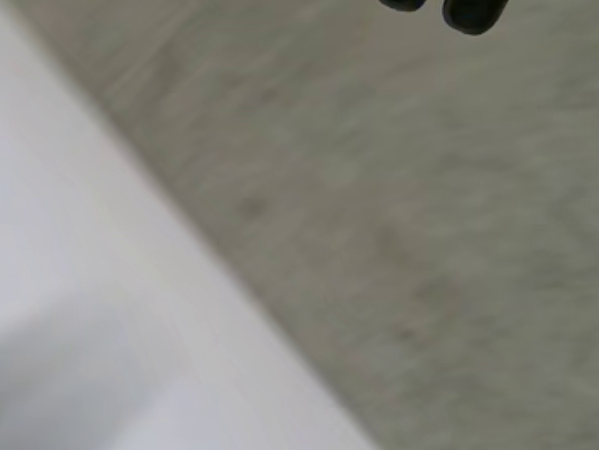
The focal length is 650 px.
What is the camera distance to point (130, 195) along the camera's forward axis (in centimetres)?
66.3

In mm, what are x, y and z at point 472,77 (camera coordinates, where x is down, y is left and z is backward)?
(-137, -159, -612)

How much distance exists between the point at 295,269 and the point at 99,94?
0.300 m

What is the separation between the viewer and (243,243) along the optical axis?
71.0 centimetres

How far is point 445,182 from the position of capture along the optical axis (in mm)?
641

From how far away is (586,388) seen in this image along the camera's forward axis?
2.129 feet

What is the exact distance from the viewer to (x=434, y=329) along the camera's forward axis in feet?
2.217

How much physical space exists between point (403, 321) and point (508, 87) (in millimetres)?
250

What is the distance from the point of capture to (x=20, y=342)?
18.02 inches

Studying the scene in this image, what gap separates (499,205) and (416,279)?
0.354 feet

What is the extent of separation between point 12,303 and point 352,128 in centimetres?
36.1

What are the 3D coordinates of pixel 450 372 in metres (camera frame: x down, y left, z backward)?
(0.145, -0.148, -0.681)

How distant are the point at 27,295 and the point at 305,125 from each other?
0.323 m

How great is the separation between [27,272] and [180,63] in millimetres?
297

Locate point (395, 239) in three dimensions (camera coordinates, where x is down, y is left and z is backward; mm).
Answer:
(13, -94, -666)

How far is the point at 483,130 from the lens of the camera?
2.036 feet

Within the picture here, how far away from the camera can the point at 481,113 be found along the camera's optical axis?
617mm

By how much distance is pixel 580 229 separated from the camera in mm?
618
